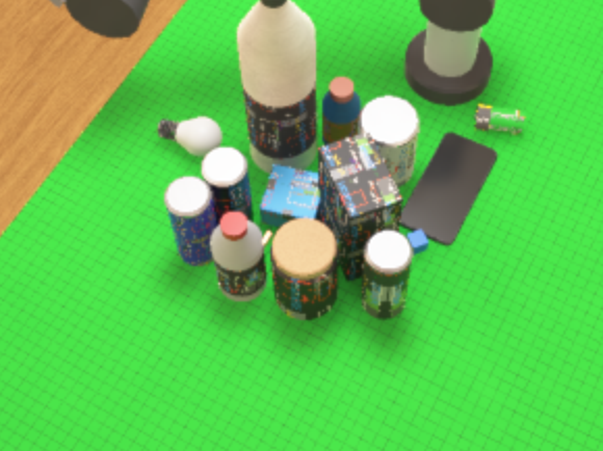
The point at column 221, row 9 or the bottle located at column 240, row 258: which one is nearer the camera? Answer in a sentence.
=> Between the point at column 221, row 9 and the bottle located at column 240, row 258, the lens is nearest to the bottle located at column 240, row 258.
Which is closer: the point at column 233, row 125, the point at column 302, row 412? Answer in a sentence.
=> In this photo, of the point at column 233, row 125 and the point at column 302, row 412, the one closer to the camera is the point at column 302, row 412.
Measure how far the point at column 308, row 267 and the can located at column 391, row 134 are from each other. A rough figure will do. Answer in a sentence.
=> The 3D distance between the point at column 308, row 267 and the can located at column 391, row 134 comes to 0.2 m.
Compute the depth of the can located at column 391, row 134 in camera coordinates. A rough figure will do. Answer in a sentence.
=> The estimated depth of the can located at column 391, row 134 from the camera is 1.2 m.
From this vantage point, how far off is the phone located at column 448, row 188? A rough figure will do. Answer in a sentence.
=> Measured from the camera, the phone located at column 448, row 188 is 1.3 m away.
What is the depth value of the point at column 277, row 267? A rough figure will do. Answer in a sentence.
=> The range from the camera to the point at column 277, row 267 is 1.2 m.
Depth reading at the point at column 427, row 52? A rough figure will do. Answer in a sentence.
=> Looking through the camera, the point at column 427, row 52 is about 1.4 m away.
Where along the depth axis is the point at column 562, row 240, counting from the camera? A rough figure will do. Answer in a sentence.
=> The point at column 562, row 240 sits 1.3 m from the camera.
